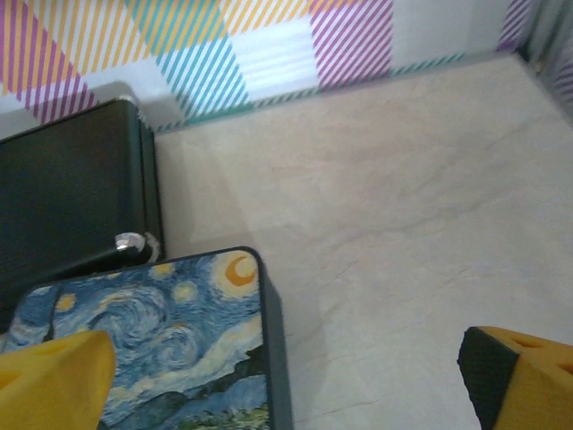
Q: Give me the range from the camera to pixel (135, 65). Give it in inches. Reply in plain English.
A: Depth: 15.3 inches.
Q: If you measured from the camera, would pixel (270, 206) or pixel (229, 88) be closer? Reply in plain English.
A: pixel (270, 206)
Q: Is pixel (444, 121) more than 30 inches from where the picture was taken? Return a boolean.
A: false
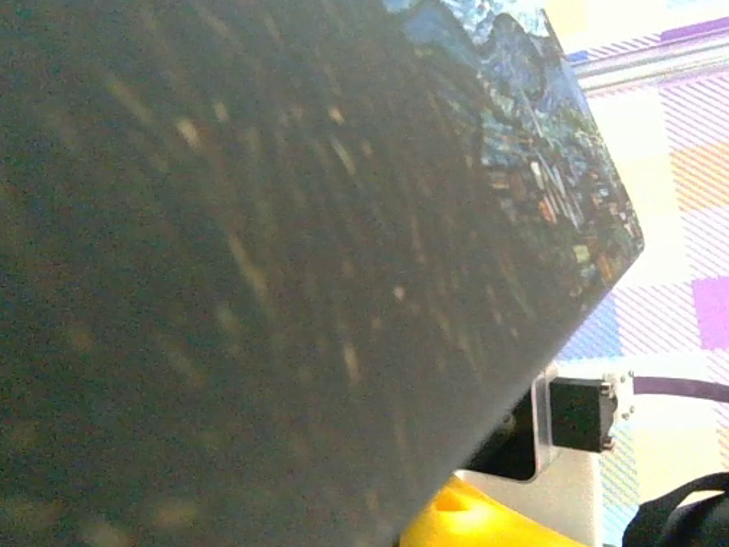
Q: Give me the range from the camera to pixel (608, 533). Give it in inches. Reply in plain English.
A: Depth: 25.2 inches.
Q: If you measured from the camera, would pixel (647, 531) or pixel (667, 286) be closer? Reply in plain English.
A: pixel (647, 531)
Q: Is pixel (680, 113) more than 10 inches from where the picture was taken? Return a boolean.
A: true
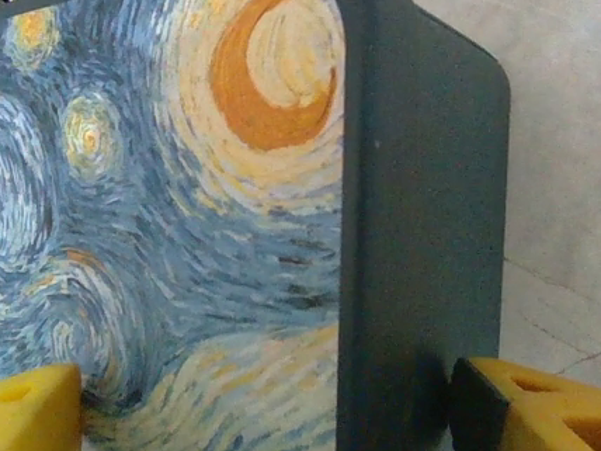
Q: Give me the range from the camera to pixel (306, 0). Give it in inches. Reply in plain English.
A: Depth: 2.7 inches.
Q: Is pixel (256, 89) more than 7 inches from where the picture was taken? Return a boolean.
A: false
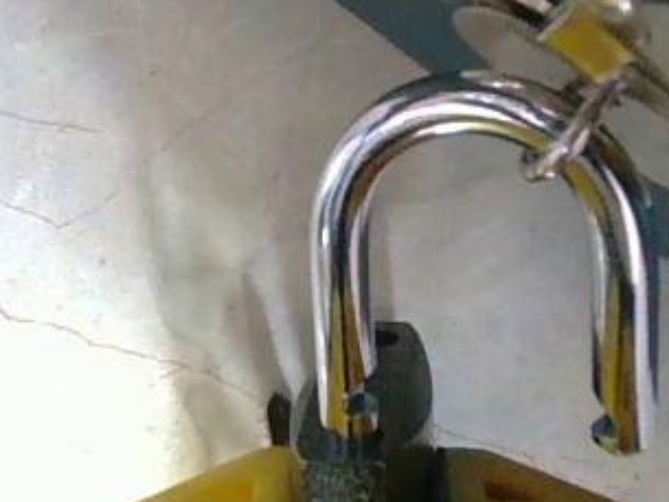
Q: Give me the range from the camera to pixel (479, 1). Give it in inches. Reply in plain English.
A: Depth: 2.6 inches.
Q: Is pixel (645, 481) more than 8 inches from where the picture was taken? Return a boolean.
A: false
